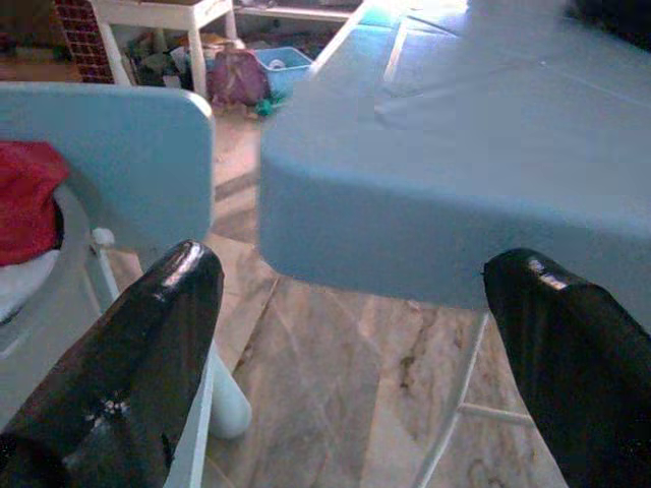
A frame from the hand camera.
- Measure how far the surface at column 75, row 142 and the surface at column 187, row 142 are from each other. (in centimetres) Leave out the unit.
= 11.7
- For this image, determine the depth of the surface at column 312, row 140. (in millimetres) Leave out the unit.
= 122
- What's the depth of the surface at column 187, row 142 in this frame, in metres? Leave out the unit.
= 0.432
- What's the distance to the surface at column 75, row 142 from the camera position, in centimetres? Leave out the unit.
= 42.8
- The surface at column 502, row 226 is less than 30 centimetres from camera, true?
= yes
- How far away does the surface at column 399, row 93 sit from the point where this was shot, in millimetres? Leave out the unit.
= 163
